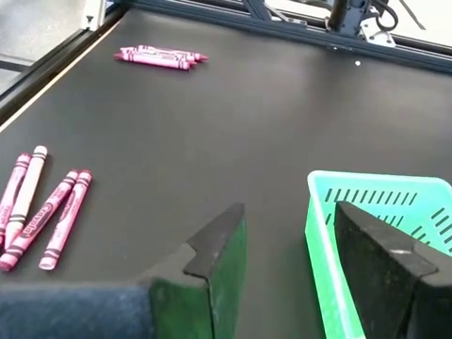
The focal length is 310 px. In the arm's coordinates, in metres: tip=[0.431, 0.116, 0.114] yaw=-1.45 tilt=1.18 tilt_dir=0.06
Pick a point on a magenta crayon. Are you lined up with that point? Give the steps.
Magenta crayon: at (6, 263)
Going straight down, the gripper lands at: (251, 336)
Offset right in the image ≈ -0.153 m
Offset up in the image ≈ 0.028 m
Image right, in the arm's axes = (cos(yaw), sin(yaw)) = (cos(-1.45), sin(-1.45)) = (0.121, -0.993)
Image up, in the arm's axes = (-sin(yaw), cos(yaw)) = (0.993, 0.121)
Move = offset right × image right + offset up × image up = -0.153 × (0.121, -0.993) + 0.028 × (0.993, 0.121) = (0.009, 0.155) m
New position = tip + move = (0.431, 0.116) + (0.009, 0.155) = (0.440, 0.271) m
Distance to move = √(0.009² + 0.155²) = 0.155 m
Lined up (within 0.02 m)? 0.155 ≥ 0.02, so no
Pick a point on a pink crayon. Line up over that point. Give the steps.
Pink crayon: at (54, 248)
Going straight down, the gripper lands at: (251, 336)
Offset right in the image ≈ -0.131 m
Offset up in the image ≈ 0.040 m
Image right, in the arm's axes = (cos(yaw), sin(yaw)) = (cos(-1.45), sin(-1.45)) = (0.121, -0.993)
Image up, in the arm's axes = (-sin(yaw), cos(yaw)) = (0.993, 0.121)
Move = offset right × image right + offset up × image up = -0.131 × (0.121, -0.993) + 0.040 × (0.993, 0.121) = (0.024, 0.135) m
New position = tip + move = (0.431, 0.116) + (0.024, 0.135) = (0.455, 0.251) m
Distance to move = √(0.024² + 0.135²) = 0.137 m
Lined up before moving (within 0.02 m)? 0.137 ≥ 0.02, so no
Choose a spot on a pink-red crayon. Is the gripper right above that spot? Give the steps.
Pink-red crayon: at (153, 60)
Going straight down, the gripper lands at: (251, 336)
Offset right in the image ≈ -0.134 m
Offset up in the image ≈ 0.296 m
Image right, in the arm's axes = (cos(yaw), sin(yaw)) = (cos(-1.45), sin(-1.45)) = (0.121, -0.993)
Image up, in the arm's axes = (-sin(yaw), cos(yaw)) = (0.993, 0.121)
Move = offset right × image right + offset up × image up = -0.134 × (0.121, -0.993) + 0.296 × (0.993, 0.121) = (0.278, 0.169) m
New position = tip + move = (0.431, 0.116) + (0.278, 0.169) = (0.709, 0.285) m
Distance to move = √(0.278² + 0.169²) = 0.325 m
Lined up (within 0.02 m)? 0.325 ≥ 0.02, so no
